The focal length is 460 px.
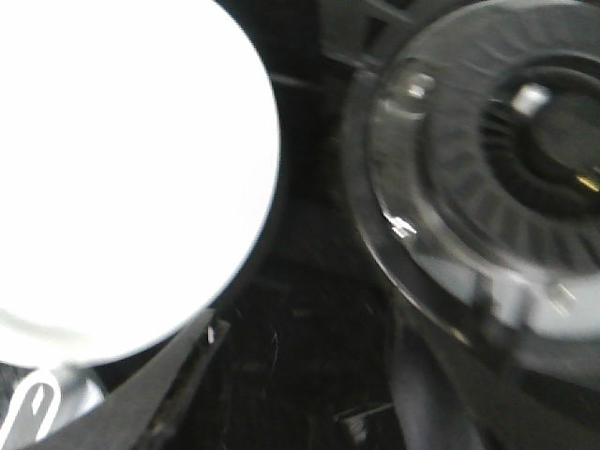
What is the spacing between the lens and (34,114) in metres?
0.23

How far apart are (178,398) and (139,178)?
6.28 inches

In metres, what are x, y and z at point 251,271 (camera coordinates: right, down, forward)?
(-0.021, 0.026, 0.213)

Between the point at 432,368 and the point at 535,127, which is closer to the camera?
the point at 432,368

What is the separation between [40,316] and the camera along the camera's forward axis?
0.21m

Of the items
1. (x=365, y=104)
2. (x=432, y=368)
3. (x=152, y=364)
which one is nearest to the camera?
(x=152, y=364)

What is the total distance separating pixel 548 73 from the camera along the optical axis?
19.1 cm

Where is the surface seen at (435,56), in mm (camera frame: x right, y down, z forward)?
(64, -73, 214)

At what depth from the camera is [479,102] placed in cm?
19.0

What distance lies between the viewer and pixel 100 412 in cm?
7.0

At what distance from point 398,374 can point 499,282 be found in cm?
8.1

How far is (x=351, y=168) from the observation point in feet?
0.69

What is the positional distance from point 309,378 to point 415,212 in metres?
0.09

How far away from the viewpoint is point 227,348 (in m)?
0.21

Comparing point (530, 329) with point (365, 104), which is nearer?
point (530, 329)

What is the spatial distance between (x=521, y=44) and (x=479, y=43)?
0.02 meters

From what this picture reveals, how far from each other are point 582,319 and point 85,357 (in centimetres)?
20.3

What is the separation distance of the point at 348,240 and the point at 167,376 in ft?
0.46

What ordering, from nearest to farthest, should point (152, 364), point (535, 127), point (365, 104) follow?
point (152, 364), point (535, 127), point (365, 104)

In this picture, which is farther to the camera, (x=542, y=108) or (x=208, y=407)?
(x=542, y=108)

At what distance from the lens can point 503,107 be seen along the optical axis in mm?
192

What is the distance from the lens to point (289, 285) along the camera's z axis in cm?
21.1

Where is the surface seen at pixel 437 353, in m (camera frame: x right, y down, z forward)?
(0.033, 0.032, 0.108)
